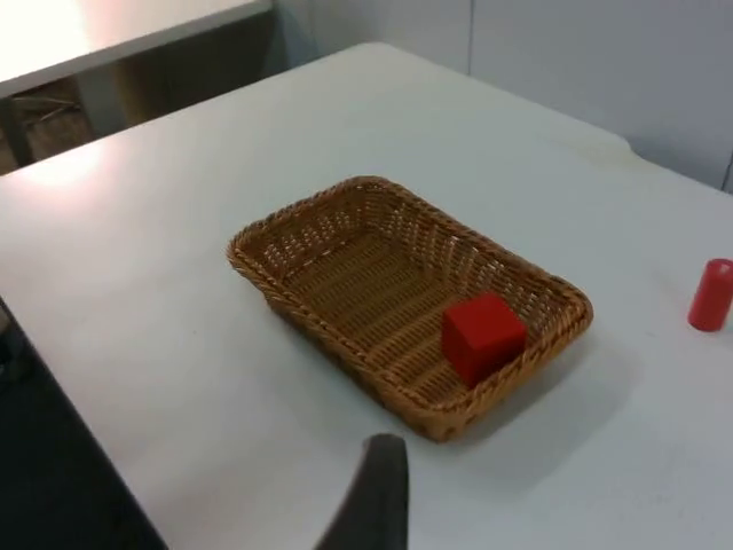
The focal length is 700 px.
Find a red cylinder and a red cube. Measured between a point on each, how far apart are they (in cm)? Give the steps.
Red cylinder: pixel (710, 293), depth ≈ 58.6 cm
Red cube: pixel (483, 335), depth ≈ 51.8 cm
Gap across the image ≈ 20.1 cm
Depth gap = 58.6 - 51.8 = 6.8 cm
Distance = √(gap across the image² + depth gap²) = √(20.1² + 6.8²) = 21.2 cm
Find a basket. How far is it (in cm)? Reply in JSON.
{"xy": [288, 245], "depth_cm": 67.1}
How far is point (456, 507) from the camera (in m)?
0.484
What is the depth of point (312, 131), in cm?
93.8
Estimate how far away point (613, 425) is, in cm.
53.3
